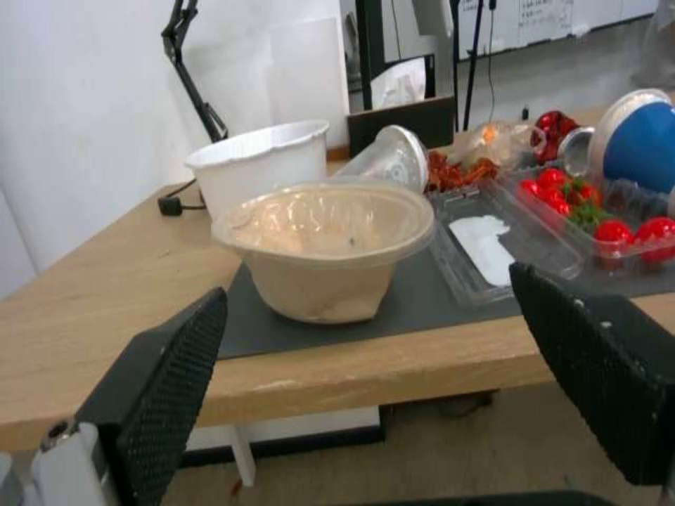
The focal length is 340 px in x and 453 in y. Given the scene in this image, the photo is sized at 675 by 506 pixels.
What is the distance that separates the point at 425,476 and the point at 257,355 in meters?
0.897

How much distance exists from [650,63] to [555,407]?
150.3 centimetres

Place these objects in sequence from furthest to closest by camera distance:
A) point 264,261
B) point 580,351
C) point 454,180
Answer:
1. point 454,180
2. point 264,261
3. point 580,351

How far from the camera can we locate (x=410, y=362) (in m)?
0.242

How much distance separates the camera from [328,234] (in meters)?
0.352

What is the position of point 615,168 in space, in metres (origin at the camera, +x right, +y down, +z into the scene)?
(0.305, -0.076, 0.369)

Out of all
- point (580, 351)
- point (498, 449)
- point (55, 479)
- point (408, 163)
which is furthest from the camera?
point (498, 449)

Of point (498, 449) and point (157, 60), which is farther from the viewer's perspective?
point (498, 449)

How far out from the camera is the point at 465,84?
261.2 cm

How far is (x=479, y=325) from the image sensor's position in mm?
260

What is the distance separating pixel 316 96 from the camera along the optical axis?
0.759 meters

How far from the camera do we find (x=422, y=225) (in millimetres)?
261

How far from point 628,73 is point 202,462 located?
3.493 meters

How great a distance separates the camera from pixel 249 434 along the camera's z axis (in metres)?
1.103

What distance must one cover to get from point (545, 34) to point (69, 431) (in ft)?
9.656

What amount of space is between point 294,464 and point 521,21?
2500 mm

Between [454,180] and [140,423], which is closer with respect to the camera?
[140,423]

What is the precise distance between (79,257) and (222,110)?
396 mm

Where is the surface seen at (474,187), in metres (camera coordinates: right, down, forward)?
(0.178, -0.071, 0.439)

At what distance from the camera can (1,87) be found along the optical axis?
31.34 inches

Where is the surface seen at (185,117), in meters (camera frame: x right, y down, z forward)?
(-0.364, -0.258, 0.816)

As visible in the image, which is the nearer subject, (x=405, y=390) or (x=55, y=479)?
(x=55, y=479)

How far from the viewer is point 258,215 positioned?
36.2cm
